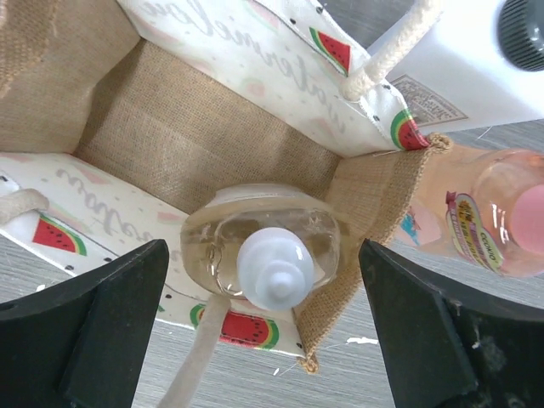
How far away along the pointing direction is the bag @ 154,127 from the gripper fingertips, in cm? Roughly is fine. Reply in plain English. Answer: The bag @ 154,127 lies ahead of the gripper tips, along the gripper axis, by 16 cm.
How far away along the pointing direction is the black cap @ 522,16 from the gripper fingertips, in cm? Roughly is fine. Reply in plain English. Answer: The black cap @ 522,16 lies ahead of the gripper tips, along the gripper axis, by 6 cm.
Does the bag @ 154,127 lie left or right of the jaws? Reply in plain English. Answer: Compared with the jaws, the bag @ 154,127 is off to the left.
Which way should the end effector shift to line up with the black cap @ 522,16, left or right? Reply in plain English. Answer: To reach the black cap @ 522,16, the hand has to go right.
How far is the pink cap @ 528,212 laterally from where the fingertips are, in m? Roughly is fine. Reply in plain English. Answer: Relative to the jaws, the side-to-side position of the pink cap @ 528,212 is 0.11 m to the right.
